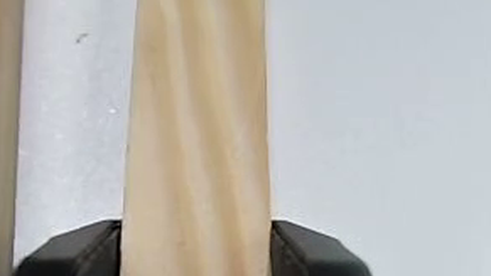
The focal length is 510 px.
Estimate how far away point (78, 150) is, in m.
0.100
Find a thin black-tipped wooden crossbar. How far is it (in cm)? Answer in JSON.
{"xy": [193, 73], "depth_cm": 9.4}
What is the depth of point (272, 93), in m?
0.103
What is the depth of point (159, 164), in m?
0.090
